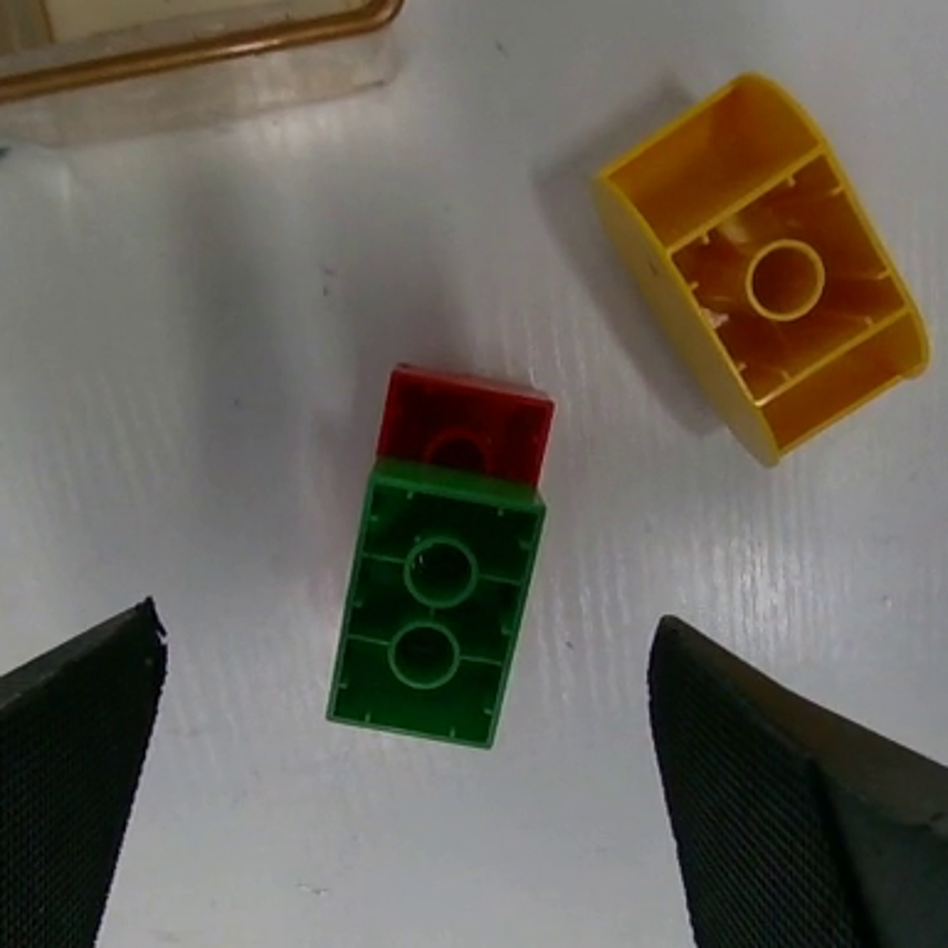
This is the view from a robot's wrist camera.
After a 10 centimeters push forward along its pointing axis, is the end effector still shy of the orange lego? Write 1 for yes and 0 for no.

0

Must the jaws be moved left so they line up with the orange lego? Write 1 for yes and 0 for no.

0

